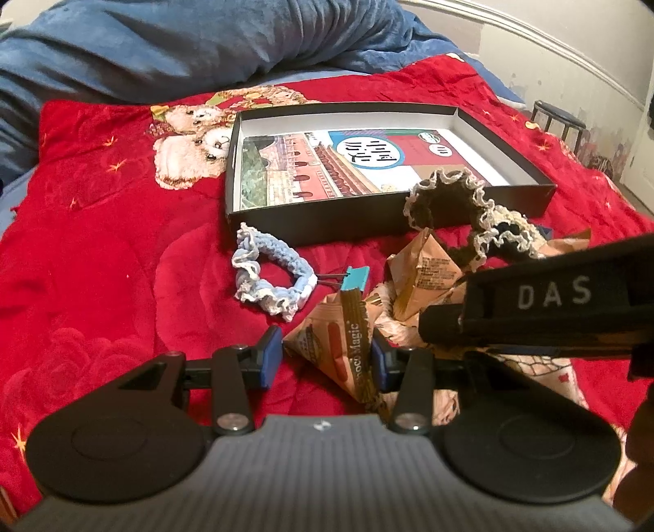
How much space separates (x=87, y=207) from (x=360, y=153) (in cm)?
31.6

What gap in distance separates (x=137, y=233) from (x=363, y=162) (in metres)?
0.238

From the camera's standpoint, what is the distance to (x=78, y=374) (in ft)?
0.429

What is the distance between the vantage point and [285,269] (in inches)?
8.36

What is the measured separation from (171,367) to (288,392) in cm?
8.2

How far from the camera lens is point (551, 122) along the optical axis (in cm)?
118.6

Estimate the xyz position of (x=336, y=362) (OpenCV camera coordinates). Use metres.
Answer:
(0.006, 0.045, 0.128)

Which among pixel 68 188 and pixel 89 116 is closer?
pixel 68 188

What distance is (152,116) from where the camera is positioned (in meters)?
0.428

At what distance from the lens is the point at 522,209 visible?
25.6 cm

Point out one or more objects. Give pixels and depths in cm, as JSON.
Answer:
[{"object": "Choco Magic packet", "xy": [339, 348], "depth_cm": 12.7}]

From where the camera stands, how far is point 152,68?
1.395 ft

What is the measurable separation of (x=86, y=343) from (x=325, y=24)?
766 mm

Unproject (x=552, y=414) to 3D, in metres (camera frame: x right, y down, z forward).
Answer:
(0.054, 0.037, 0.050)

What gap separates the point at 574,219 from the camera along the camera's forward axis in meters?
0.277

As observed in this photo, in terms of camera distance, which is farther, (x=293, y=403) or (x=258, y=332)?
(x=258, y=332)

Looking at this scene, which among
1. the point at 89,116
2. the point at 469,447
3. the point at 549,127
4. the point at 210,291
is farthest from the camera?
the point at 549,127

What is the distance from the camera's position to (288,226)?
218 millimetres
